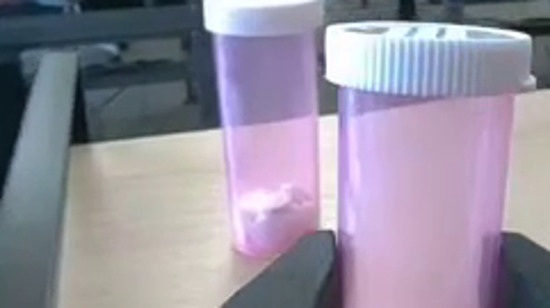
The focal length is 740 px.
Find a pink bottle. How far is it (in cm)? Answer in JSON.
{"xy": [265, 19], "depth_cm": 15.7}
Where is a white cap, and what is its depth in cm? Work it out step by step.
Location: (391, 58)
Edge pixels: (327, 60), (530, 60)
Apparent size = 530 - 327 = 203 px
Real size ≈ 2.5 cm
Depth = focal length * real size / apparent size = 740 * 2.5 / 203 = 9.1 cm
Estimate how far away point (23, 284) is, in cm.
11.4
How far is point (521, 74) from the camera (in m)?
0.093
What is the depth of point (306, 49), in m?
0.170
